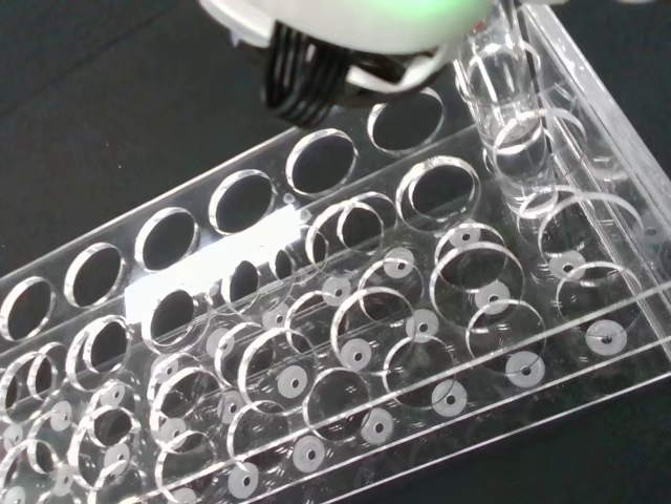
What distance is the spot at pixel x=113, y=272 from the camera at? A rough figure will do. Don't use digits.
Twenty-eight centimetres.
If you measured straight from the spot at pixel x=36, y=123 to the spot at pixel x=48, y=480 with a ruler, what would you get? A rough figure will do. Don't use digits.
Nineteen centimetres.
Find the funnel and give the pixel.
Funnel not found.
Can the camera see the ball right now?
No.
